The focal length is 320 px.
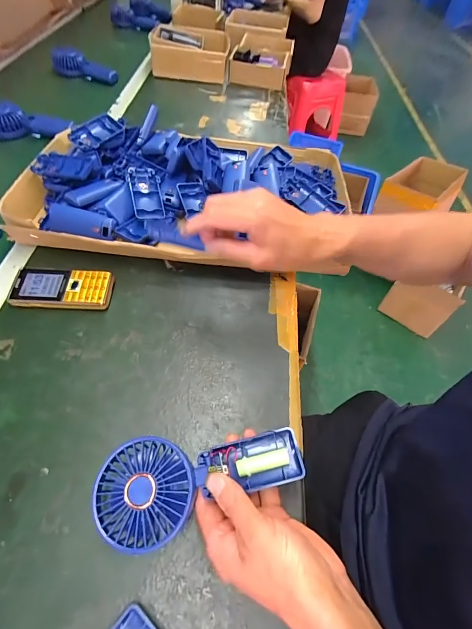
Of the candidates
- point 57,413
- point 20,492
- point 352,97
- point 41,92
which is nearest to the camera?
point 20,492

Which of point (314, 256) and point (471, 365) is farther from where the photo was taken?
point (471, 365)

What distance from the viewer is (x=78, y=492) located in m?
0.314

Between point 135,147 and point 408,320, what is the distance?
1.213m

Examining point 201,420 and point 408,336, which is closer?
point 201,420

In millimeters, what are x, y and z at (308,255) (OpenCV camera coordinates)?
(78, -63, 345)

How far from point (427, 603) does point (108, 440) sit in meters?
0.314

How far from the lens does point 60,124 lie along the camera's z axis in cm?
71.8

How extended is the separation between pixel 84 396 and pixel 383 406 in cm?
39.6

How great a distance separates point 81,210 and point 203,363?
0.295 metres

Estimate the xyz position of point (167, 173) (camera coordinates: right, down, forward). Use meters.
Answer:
(-0.116, -0.241, 0.550)

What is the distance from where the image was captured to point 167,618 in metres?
0.267

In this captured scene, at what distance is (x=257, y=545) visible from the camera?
23.4 cm

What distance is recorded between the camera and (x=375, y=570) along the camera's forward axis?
1.016ft

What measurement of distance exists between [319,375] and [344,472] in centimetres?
83.2

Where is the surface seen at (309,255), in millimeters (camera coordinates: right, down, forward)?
(78, -63, 346)

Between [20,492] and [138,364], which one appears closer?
[20,492]

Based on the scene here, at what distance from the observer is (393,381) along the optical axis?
3.938 feet

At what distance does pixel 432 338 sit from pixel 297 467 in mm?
1301

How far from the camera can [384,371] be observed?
4.052 feet

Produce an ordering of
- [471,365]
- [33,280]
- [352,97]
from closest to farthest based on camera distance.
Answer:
[33,280] < [471,365] < [352,97]

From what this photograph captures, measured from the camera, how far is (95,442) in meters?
0.340

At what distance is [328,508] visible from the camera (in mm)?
379
